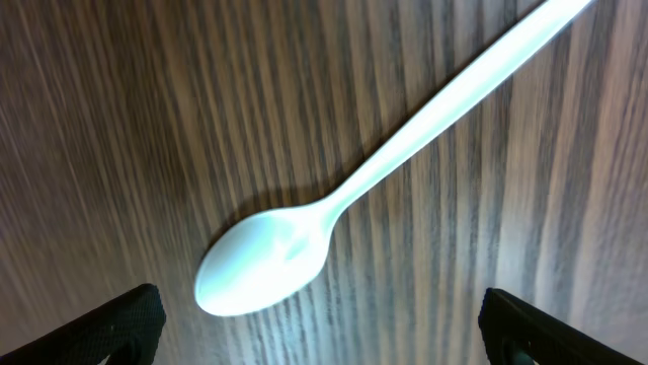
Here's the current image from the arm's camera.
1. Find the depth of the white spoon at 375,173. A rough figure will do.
11 cm from the camera.
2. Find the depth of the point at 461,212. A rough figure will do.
12 cm from the camera.
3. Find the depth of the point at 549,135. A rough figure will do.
11 cm from the camera.
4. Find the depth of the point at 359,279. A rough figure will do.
13 cm from the camera.
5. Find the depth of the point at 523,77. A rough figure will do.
11 cm from the camera.
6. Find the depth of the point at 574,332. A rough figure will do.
7 cm from the camera.
